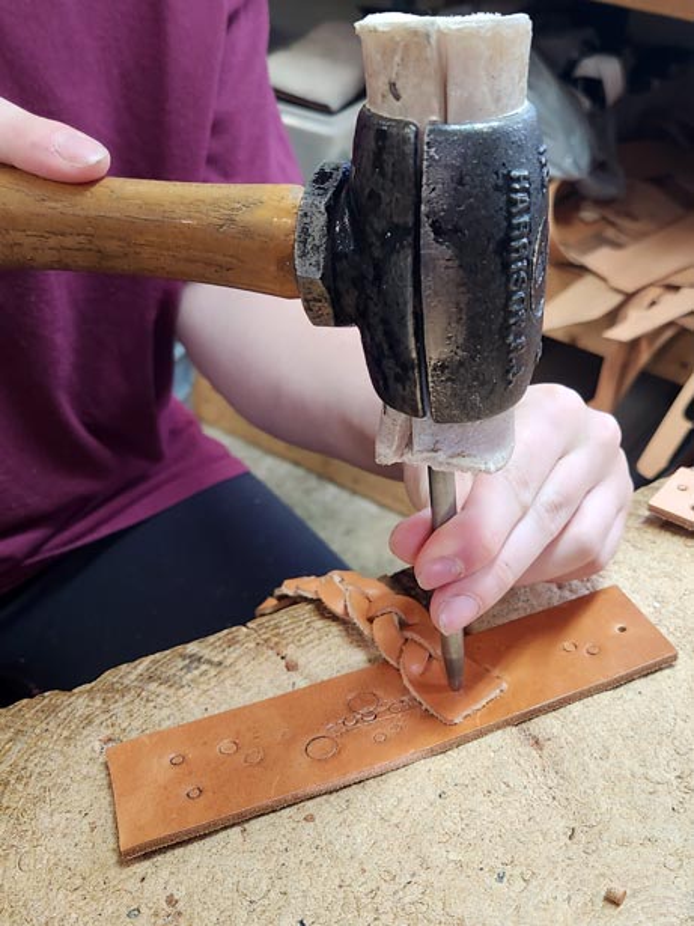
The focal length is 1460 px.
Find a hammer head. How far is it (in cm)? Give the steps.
Pixel: (434, 261)
Edge pixels: (416, 125), (452, 420)
Span in the image = sqrt((452 - 416)^2 + (420 - 125)^2) = 297 px
Real span: about 8.8 cm
Distance from the camera = focal length * real span / span in the image = 1460 * 8.8 / 297 = 43.3 cm
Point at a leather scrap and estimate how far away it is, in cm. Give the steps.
Pixel: (368, 723)
Edge pixels: (119, 804), (652, 628)
Span in the image = sqrt((652 - 119)^2 + (804 - 628)^2) = 561 px
Real span: about 20.8 cm
Distance from the camera = focal length * real span / span in the image = 1460 * 20.8 / 561 = 54.1 cm
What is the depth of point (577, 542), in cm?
56.2
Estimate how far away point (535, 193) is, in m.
0.426
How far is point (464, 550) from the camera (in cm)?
52.5
